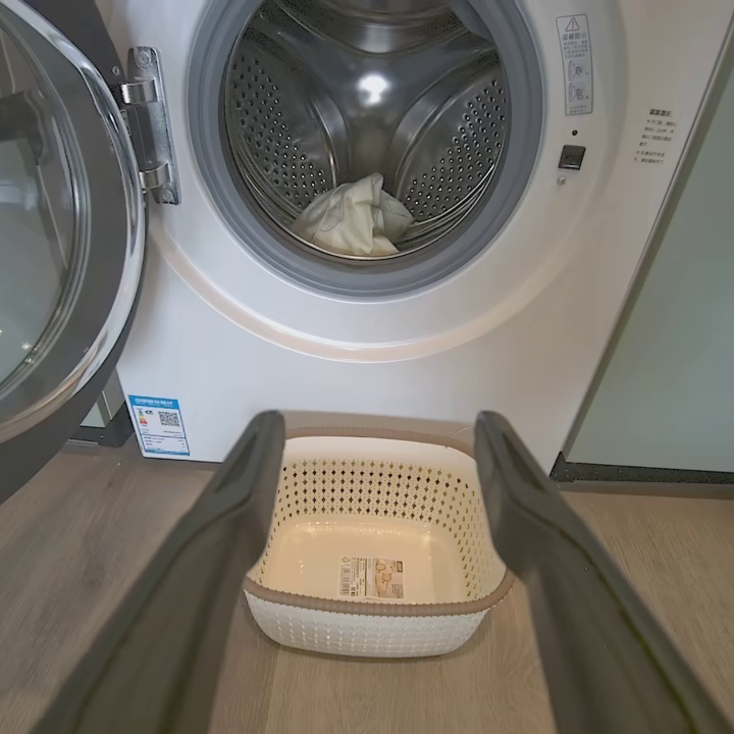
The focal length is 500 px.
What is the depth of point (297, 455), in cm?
63.8
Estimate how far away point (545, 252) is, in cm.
53.4
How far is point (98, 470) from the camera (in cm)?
75.6
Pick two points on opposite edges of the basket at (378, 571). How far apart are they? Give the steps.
Real size: about 24.5 cm
Edges: (373, 657), (386, 438)
Apparent size = sqrt((386 - 373)^2 + (657 - 438)^2) = 219 px
